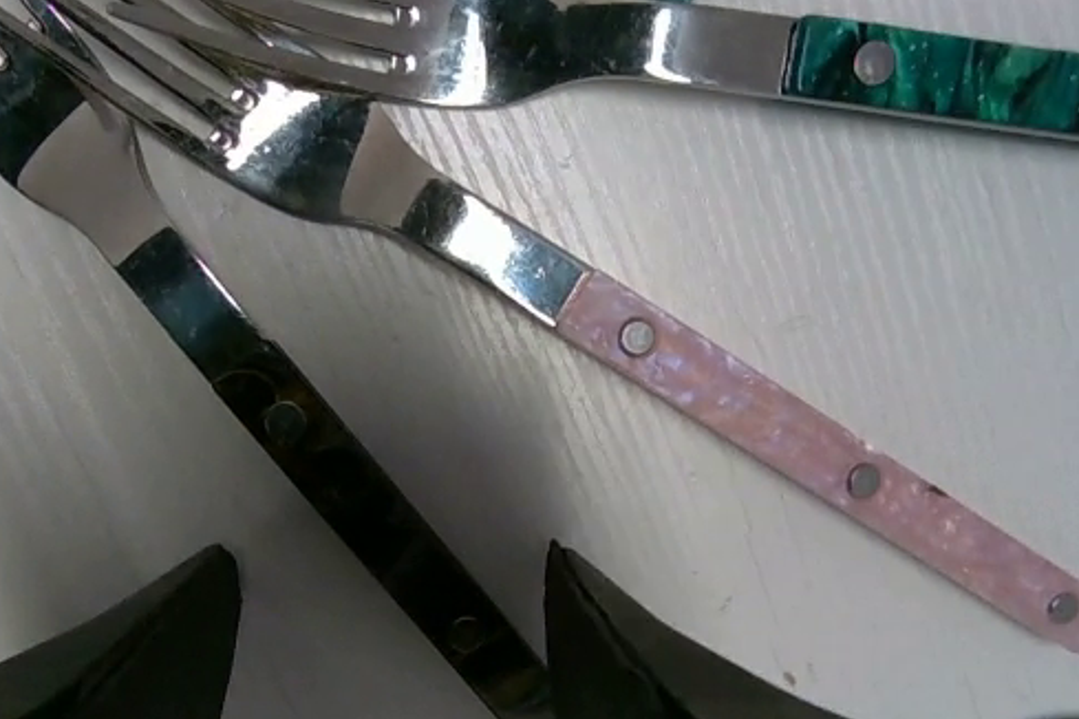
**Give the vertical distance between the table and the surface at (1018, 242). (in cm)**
0.0cm

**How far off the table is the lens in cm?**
14.5cm

